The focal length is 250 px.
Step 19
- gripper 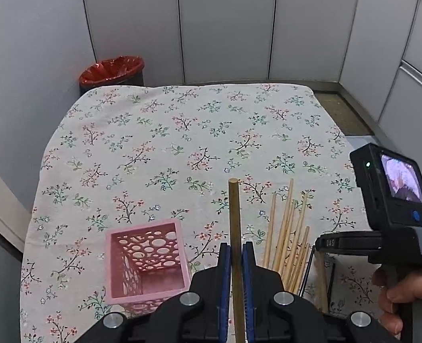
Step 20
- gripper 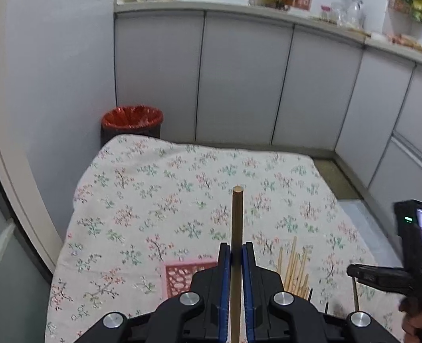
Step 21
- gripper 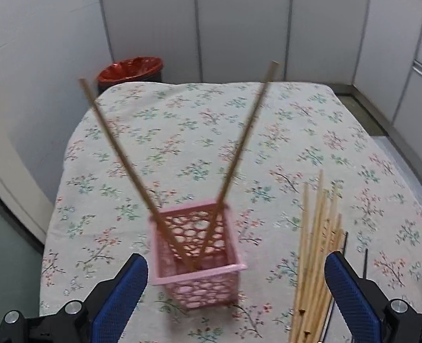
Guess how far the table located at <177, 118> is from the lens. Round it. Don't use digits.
Twenty inches.
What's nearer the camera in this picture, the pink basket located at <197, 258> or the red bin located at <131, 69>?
The pink basket.
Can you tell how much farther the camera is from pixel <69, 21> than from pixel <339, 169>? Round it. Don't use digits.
Eight inches.
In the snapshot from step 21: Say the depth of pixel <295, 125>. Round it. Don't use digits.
Nineteen inches.
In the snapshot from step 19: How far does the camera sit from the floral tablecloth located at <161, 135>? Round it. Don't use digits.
Nineteen inches.
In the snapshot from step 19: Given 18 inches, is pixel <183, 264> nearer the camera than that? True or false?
True.
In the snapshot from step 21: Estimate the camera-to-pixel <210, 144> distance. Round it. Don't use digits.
Eighteen inches.
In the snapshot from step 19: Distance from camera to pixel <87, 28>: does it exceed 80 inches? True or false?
False.
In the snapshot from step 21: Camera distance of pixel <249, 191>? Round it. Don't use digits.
Fourteen inches.
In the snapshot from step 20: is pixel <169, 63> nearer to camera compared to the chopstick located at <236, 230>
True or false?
False.
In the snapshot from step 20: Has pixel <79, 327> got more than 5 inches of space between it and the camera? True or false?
True.
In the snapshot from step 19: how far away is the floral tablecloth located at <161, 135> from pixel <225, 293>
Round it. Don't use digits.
Seventeen inches.
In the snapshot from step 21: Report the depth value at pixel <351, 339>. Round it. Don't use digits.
Eight inches.
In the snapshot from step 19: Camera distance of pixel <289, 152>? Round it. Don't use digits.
Seventeen inches.
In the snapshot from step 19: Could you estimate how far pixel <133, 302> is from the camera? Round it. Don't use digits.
Seven inches.
